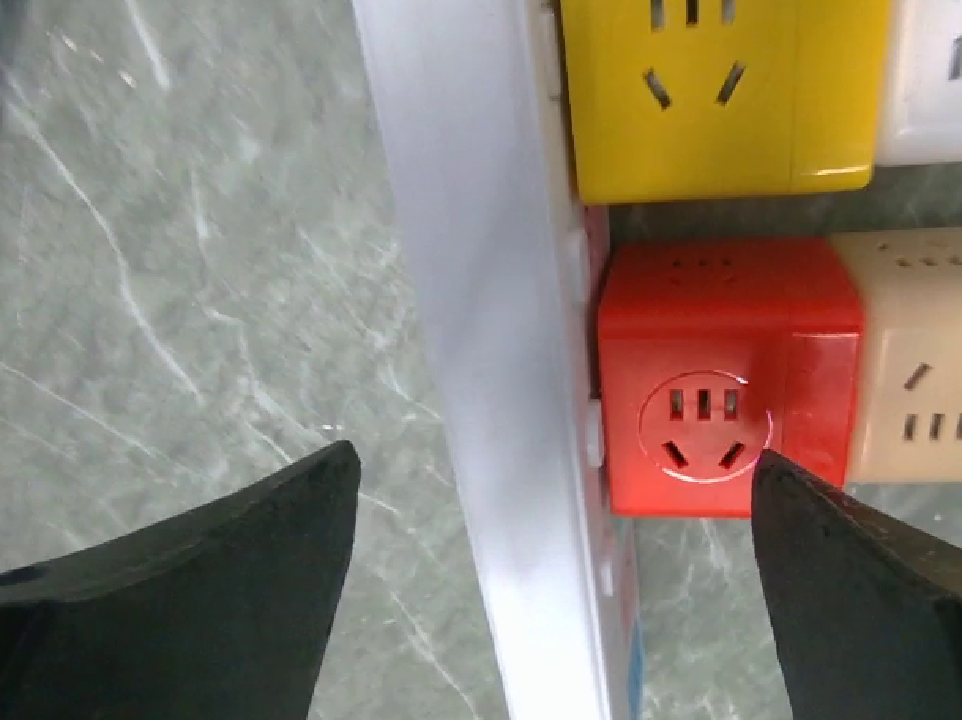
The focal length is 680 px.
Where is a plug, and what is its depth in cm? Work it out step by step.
Location: (721, 84)
Opposite edges: (570, 100), (879, 100)
Size in the image = 879 - 570 = 309 px
Physical size: about 5.8 cm
Depth = focal length * physical size / size in the image = 680 * 5.8 / 309 = 12.8 cm
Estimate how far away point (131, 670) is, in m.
0.07
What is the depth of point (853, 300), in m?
0.15
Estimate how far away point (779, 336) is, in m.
0.15
